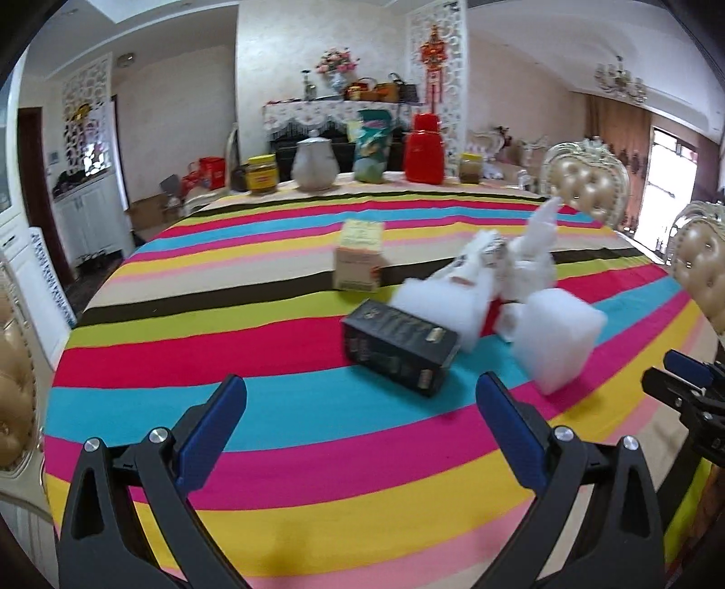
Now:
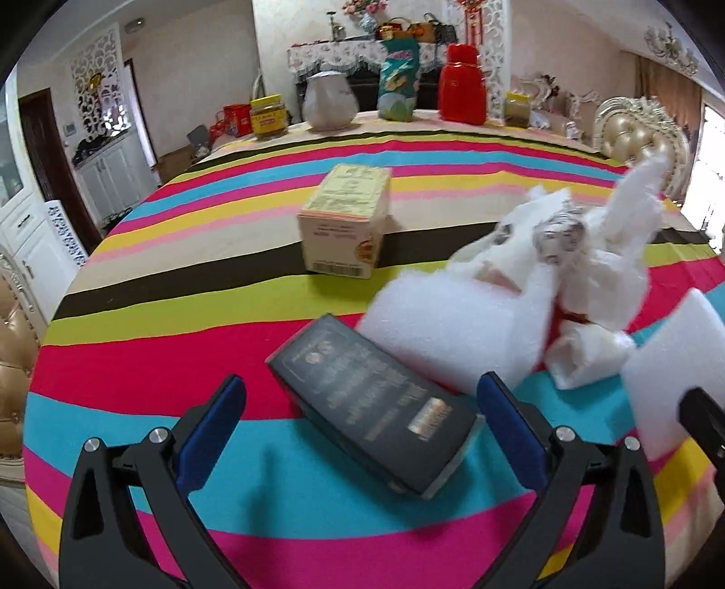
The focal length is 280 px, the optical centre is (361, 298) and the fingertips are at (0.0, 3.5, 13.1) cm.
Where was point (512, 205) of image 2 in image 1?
[465, 243]
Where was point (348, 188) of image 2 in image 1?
[360, 234]
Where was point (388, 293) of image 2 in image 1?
[400, 292]
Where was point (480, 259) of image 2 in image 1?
[448, 276]
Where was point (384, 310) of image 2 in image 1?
[399, 300]
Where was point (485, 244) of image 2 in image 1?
[451, 267]
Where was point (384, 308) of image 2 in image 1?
[399, 300]
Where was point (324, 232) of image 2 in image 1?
[350, 261]
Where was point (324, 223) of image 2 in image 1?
[351, 255]
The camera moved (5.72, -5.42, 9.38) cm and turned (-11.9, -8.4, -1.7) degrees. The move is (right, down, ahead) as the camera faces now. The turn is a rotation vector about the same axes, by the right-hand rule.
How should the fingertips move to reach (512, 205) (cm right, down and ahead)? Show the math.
Same point in image 1: (465, 243)
Lens distortion: too large to triangulate
Depth by eye ≈ 27.6 cm
Right of the camera ≈ 17.3 cm
Down from the camera ≈ -10.7 cm
Offset = (right, down, depth) - fingertips = (17.3, -10.7, 27.6) - (0.0, 3.5, 13.1) = (17.3, -14.2, 14.5) cm
Is that point where the fingertips would close? no
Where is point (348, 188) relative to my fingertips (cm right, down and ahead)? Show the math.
Same point in image 1: (360, 234)
Lens distortion: small
Corrected for the turn = (360, 234) rotated by (11.9, 8.4, 1.7) degrees = (406, 168)
Disparity in x = 406 - 348 = 58 px
Pixels from centre = 406 - 361 = 45 px
Depth = (focal length × move right - pixels from centre × move ahead) / disparity = (280 × 5.72 - 45 × 9.38) / 58 = (1601.6 - 422.1) / 58 = 1179.5 / 58 = 20.3 cm
Right of the camera ≈ -1.0 cm
Down from the camera ≈ -8.4 cm
Offset = (right, down, depth) - fingertips = (-1.0, -8.4, 20.3) - (0.0, 3.5, 13.1) = (-1.0, -11.9, 7.2) cm
Is that point where the fingertips would close? no
